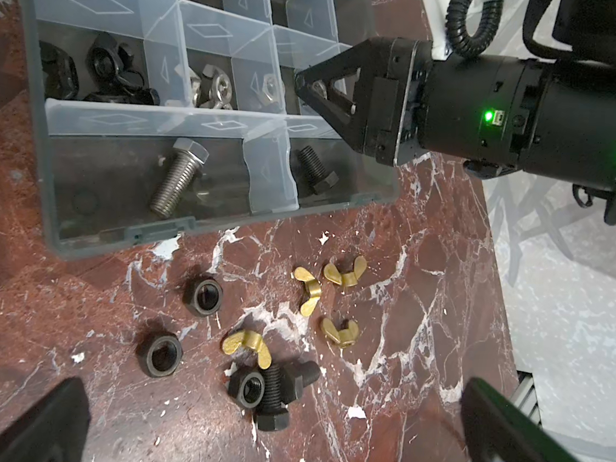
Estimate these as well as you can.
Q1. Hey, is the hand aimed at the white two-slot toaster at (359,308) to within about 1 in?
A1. No white two-slot toaster in this image.

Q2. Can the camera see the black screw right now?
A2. Yes.

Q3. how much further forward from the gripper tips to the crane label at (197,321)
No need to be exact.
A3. Not in view.

